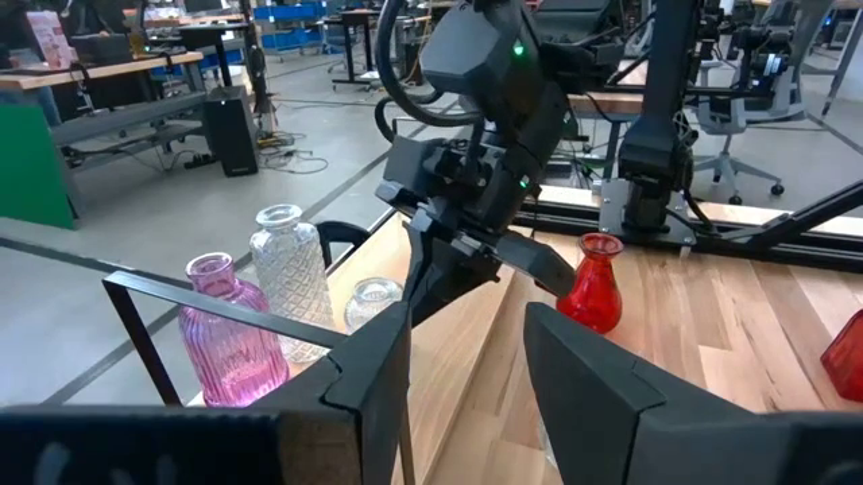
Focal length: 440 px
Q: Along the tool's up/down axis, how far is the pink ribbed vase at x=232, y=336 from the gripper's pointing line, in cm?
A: 10.5 cm down
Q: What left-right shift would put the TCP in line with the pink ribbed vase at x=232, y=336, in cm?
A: 15.0 cm to the left
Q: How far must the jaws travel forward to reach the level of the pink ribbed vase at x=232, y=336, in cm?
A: 16.3 cm
